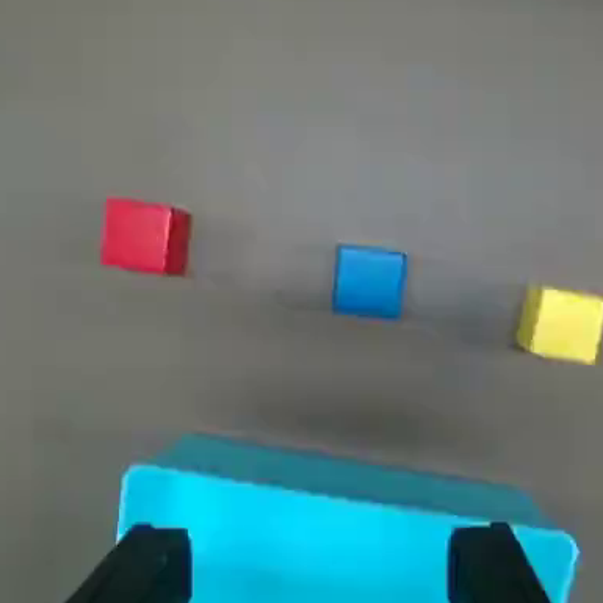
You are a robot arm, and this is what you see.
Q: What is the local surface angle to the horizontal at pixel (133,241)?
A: around 7 degrees
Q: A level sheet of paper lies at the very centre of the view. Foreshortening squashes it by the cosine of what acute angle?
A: around 7 degrees
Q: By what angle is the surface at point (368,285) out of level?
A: around 5 degrees
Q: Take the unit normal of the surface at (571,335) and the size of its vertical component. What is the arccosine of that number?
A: around 3 degrees
